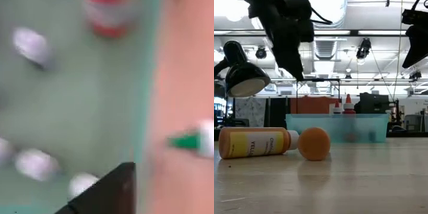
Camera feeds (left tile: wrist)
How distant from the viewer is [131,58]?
27.2 centimetres

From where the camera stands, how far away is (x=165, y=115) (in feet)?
0.859

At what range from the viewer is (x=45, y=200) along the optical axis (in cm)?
25.7

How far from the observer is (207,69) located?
266mm

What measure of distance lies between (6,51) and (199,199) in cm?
18.7

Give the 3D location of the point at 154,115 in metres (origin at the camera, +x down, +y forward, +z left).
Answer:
(0.006, 0.262, -0.037)

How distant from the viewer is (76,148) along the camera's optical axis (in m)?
0.262

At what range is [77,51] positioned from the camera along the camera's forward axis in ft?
0.903

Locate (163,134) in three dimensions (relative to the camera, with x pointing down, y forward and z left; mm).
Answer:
(21, 259, -44)

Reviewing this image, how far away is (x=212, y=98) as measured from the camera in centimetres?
26.1

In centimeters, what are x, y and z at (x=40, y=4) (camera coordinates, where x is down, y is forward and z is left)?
(-8.1, 28.4, 5.1)

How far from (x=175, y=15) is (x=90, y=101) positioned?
0.100m

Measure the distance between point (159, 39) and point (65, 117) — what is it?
97 mm

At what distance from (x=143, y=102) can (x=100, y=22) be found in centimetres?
6.8

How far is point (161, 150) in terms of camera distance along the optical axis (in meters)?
0.257

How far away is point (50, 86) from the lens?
272mm

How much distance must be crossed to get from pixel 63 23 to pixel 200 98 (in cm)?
12.4

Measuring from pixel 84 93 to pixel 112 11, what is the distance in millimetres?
71
